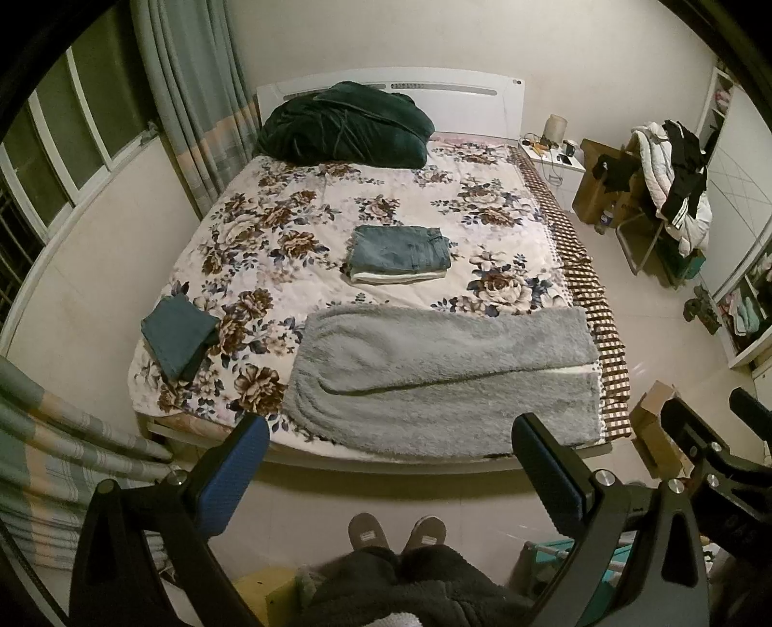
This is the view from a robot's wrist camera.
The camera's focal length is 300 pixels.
From a fixed spot the same distance from both, which of the folded blue denim jeans at pixel x=401, y=249 or the fluffy grey fleece pants at pixel x=444, y=372 would need more zoom to fill the frame?
=> the folded blue denim jeans
Which of the folded blue denim jeans at pixel x=401, y=249 or the fluffy grey fleece pants at pixel x=444, y=372 would throw a shadow covering more area if both stood equally far from a single light?
=> the fluffy grey fleece pants
